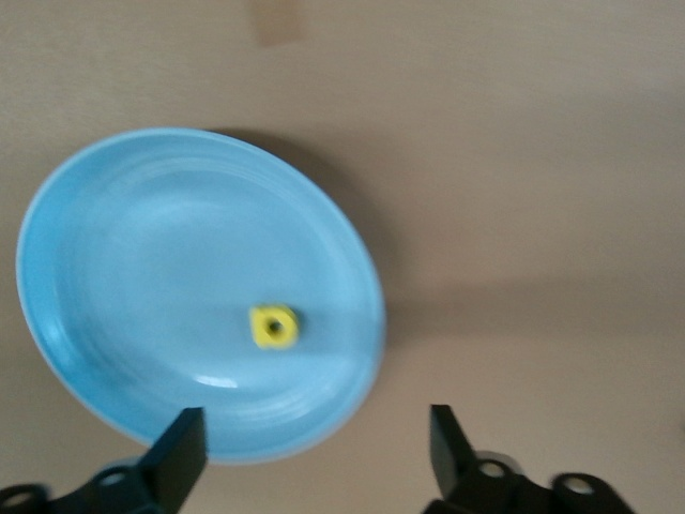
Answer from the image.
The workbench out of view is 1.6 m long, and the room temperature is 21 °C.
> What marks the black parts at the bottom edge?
Round holes or fasteners
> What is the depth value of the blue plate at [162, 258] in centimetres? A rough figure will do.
24 cm
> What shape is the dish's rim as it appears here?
The dish's rim looks like a slightly tilted oval.
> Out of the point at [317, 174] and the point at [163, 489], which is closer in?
the point at [163, 489]
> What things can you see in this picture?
I can see a blue plate, a small yellow piece with a hole in it, and two black gripper fingers above a beige surface.
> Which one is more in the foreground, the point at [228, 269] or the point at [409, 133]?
the point at [409, 133]
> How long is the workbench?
The workbench is 1.6 m long.
